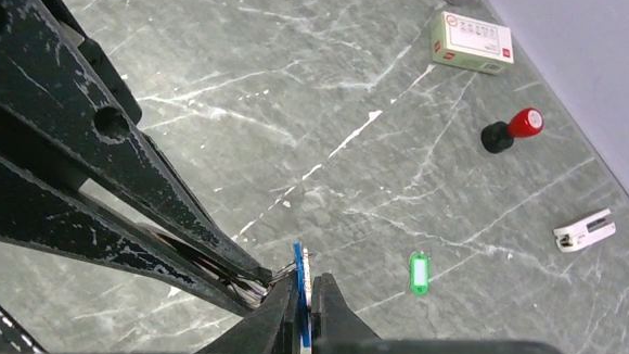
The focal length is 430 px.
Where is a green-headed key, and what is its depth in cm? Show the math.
Location: (419, 272)
Edges: (419, 252), (419, 294)
Apparent size = 294 - 252 = 42 px
Real size ≈ 5.0 cm
Depth = focal length * real size / apparent size = 430 * 5.0 / 42 = 51.2 cm
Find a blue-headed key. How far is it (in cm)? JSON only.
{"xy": [299, 285], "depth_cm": 12.7}
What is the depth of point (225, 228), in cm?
43.5
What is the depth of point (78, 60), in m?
0.091
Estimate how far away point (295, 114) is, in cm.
48.6
